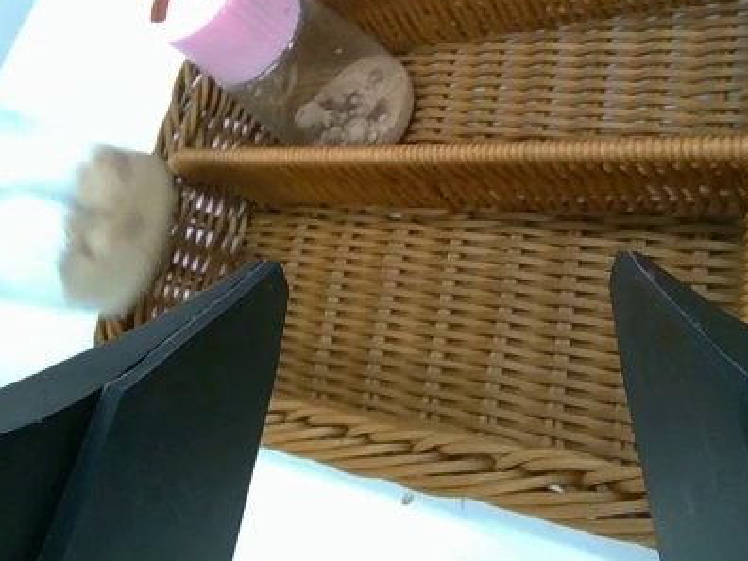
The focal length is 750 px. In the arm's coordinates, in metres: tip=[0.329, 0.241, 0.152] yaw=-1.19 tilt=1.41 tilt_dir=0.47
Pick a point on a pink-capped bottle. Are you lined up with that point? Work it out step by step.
Pink-capped bottle: at (306, 74)
Spot straight below the gripper: (652, 394)
Error right in the picture ≈ -0.101 m
Error up in the picture ≈ 0.124 m
Picture right, in the arm's axes = (cos(yaw), sin(yaw)) = (cos(-1.19), sin(-1.19)) = (0.372, -0.928)
Picture up, in the arm's axes = (-sin(yaw), cos(yaw)) = (0.928, 0.372)
Move = error right * picture right + error up * picture up = -0.101 * (0.372, -0.928) + 0.124 * (0.928, 0.372) = (0.078, 0.140) m
Goal = tip + move = (0.329, 0.241) + (0.078, 0.140) = (0.407, 0.381) m
Distance to move = sqrt(0.078^2 + 0.140^2) = 0.160 m
Lined up (within 0.02 m)? 0.160 >= 0.02, so no
